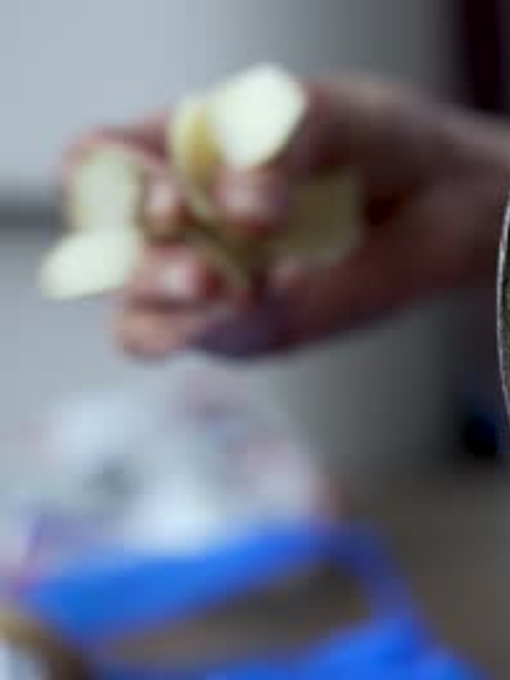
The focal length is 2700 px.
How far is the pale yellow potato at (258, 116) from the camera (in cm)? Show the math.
Edges: (258, 64), (258, 166)
Real size ≈ 3.8 cm
Size in the image = 166 - 64 = 102 px
Depth = focal length · real size / size in the image = 2700 · 3.8 / 102 = 100.6 cm
